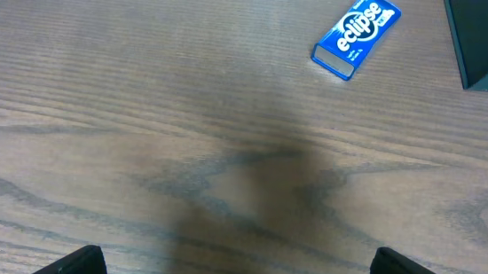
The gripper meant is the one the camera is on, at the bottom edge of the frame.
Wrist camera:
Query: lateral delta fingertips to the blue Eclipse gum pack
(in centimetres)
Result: right: 8.3 cm
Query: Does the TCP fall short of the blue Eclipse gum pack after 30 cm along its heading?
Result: no
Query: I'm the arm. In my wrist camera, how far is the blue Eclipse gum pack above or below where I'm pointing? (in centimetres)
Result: up: 5.0 cm
